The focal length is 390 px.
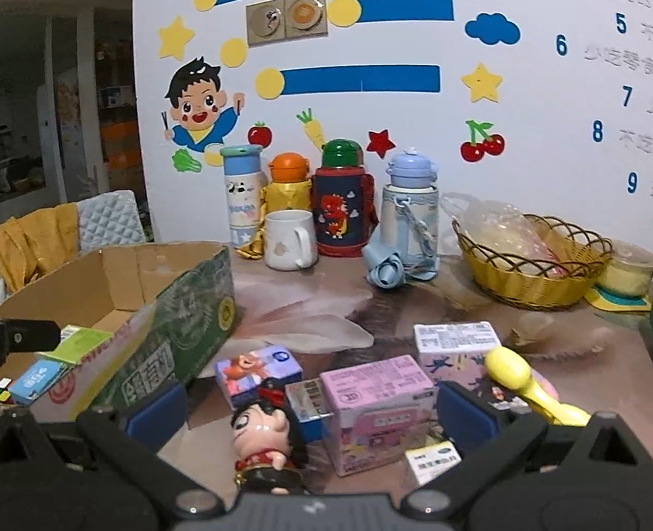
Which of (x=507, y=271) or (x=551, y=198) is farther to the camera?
(x=551, y=198)

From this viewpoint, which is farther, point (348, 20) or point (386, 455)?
point (348, 20)

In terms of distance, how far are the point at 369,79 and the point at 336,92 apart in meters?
0.07

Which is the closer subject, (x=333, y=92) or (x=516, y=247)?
(x=516, y=247)

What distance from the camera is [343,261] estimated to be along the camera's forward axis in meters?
0.67

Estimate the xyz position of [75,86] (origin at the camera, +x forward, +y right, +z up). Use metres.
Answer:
(2.362, -1.918, 1.431)

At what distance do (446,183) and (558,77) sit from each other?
0.29m

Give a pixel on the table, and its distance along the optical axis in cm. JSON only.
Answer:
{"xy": [633, 372], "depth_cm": 33.5}

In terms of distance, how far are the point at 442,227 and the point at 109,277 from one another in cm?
56.3

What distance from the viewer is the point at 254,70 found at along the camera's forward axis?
0.71 metres

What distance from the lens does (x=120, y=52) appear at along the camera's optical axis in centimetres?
262.9

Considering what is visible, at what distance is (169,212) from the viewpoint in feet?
3.00

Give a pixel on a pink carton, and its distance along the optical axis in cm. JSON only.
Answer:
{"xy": [380, 406], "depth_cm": 24.4}

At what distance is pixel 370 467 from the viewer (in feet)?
0.87

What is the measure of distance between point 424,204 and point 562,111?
1.019 ft

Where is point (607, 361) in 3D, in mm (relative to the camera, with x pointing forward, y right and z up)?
(362, 329, -105)

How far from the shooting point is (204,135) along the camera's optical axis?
2.647ft

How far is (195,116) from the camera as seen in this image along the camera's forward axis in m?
0.80

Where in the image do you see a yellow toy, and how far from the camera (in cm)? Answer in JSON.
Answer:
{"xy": [527, 382], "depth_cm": 24.2}

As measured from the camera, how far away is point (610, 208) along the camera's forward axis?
57.2 cm
